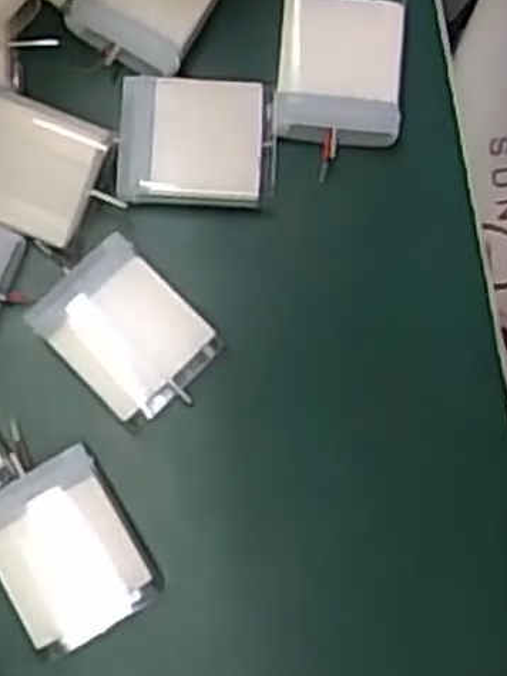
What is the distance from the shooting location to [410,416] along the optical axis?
0.36 m

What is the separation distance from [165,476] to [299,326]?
6.6 centimetres

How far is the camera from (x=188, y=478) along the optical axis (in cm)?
34.7

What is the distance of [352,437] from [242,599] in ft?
0.20

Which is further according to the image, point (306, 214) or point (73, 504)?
point (306, 214)

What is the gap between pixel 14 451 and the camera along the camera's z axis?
13.15 inches

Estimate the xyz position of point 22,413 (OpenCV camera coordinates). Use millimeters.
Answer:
(-75, 24, 342)

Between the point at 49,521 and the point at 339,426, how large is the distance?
0.10 meters

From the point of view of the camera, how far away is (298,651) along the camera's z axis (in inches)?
13.55

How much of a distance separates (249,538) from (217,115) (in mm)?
136

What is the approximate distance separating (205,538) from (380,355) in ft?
0.27

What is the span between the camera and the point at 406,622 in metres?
0.34

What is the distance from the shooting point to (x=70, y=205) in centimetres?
32.9

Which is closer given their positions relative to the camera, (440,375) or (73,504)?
(73,504)

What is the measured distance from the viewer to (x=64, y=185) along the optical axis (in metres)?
0.33

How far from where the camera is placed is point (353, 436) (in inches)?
13.95

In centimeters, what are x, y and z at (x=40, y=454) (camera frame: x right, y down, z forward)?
(-6.8, 3.7, 34.0)

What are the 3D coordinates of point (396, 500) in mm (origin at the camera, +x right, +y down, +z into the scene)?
(45, 50, 351)

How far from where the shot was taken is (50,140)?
0.32 meters

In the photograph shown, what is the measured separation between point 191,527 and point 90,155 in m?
0.12
